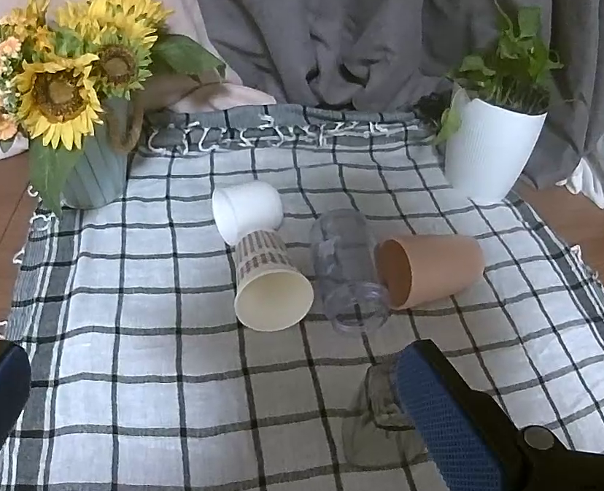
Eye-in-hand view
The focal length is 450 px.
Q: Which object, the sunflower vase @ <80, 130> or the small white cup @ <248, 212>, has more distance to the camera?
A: small white cup
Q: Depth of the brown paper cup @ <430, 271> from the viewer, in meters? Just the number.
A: 0.427
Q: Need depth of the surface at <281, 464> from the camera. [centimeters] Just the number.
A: 33.5
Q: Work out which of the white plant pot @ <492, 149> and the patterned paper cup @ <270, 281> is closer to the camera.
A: patterned paper cup
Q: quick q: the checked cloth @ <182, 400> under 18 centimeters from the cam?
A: No
